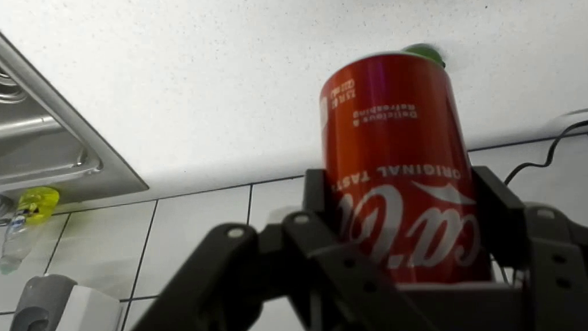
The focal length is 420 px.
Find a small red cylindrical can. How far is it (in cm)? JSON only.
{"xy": [400, 162], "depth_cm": 14.0}
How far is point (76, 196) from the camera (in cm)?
83.8
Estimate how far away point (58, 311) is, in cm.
61.1
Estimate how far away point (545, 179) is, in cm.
65.2
